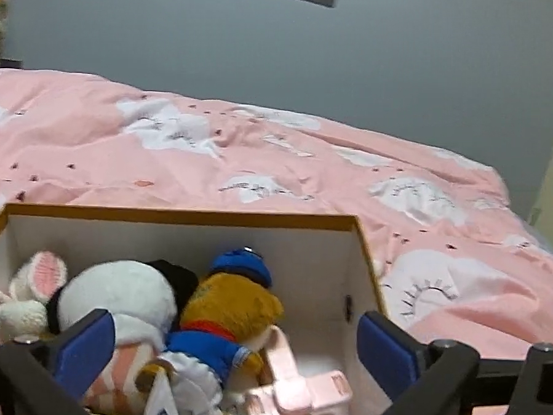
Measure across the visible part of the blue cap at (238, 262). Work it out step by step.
Actual size ≈ 4.1 cm
Opposite edges: (217, 257), (270, 271)
Apparent size = √((270 − 217)² + (271 − 257)²) = 55 px
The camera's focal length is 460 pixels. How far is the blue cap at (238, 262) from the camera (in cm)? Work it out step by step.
Distance from the camera = focal length × actual size ÷ apparent size = 460 × 4.1 ÷ 55 = 34.3 cm
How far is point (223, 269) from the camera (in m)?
0.342
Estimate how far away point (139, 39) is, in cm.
212.0
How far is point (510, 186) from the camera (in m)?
2.298
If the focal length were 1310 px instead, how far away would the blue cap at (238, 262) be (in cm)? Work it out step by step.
Distance from the camera = focal length × actual size ÷ apparent size = 1310 × 4.1 ÷ 55 = 97.7 cm
